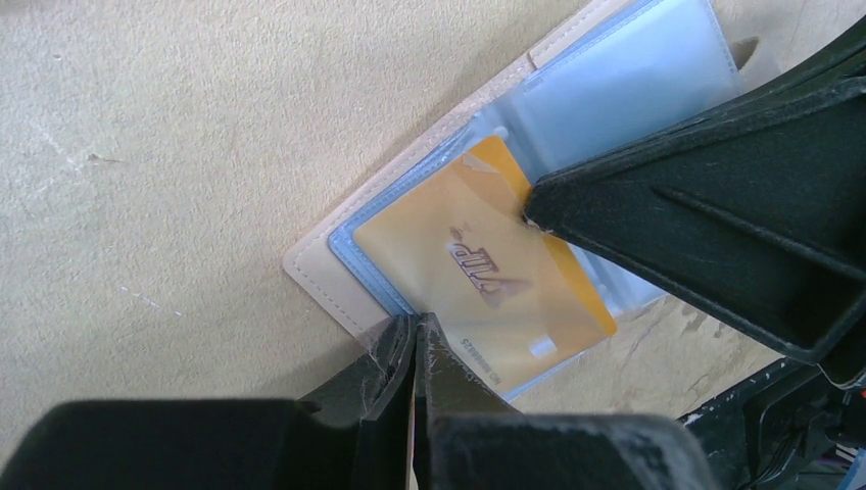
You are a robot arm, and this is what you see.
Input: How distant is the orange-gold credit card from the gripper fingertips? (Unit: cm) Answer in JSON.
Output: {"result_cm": 2.7}
